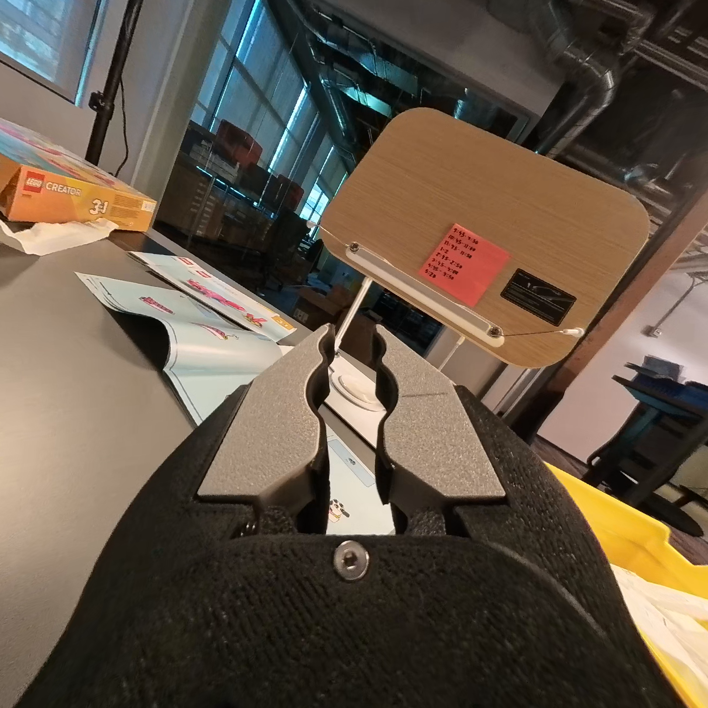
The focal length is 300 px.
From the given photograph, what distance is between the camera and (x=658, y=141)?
2.32 metres

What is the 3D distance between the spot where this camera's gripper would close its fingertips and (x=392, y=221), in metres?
0.28

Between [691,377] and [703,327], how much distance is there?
684mm

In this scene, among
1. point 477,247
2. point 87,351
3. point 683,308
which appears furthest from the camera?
point 683,308

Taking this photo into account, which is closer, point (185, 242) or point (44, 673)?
point (44, 673)

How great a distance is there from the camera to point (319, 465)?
7.2 cm

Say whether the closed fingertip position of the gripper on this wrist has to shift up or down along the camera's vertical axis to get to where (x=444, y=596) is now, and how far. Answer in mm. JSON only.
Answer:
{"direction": "down", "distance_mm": 51}

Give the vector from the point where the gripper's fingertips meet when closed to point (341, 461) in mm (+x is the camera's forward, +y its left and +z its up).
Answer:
(110, 11, -108)

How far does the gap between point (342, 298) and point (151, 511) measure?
3186mm

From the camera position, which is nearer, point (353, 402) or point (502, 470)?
point (502, 470)

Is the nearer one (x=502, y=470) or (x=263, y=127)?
(x=502, y=470)

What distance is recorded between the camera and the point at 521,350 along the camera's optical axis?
32.8 cm

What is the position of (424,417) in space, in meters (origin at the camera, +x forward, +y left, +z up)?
(0.083, -0.020, -0.018)

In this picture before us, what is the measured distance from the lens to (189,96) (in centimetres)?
280.1

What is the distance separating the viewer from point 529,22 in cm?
201.4

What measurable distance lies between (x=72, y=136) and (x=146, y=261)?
3.42 metres

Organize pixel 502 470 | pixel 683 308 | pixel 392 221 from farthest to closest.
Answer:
pixel 683 308 > pixel 392 221 > pixel 502 470

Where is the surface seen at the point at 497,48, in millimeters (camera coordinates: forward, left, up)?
(2179, -1056, 2244)

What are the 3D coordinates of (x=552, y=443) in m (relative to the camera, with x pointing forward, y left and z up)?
(4.518, -3.015, -1.366)

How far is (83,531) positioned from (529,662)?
0.17 metres

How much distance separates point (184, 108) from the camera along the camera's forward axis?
281.8 centimetres

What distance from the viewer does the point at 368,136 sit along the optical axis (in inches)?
182.73

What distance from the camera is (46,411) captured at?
16.1cm

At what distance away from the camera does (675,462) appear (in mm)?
541

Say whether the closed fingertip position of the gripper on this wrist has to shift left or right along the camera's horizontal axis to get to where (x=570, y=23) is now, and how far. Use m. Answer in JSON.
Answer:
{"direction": "right", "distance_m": 1.390}

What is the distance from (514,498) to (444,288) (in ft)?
1.05

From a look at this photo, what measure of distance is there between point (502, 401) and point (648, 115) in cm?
306.0
